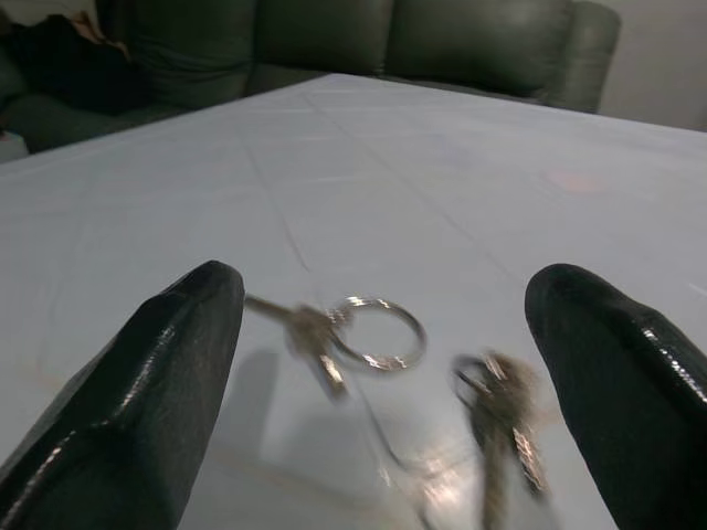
depth from camera for the point at 25,224
A rough figure will do.
=> 9 inches
In terms of depth, which comes first from the camera: the point at 579,301 or the point at 528,203?
=> the point at 579,301
I want to know how far the point at 120,242 is from the camera. A rough figure will do.
=> 9 inches
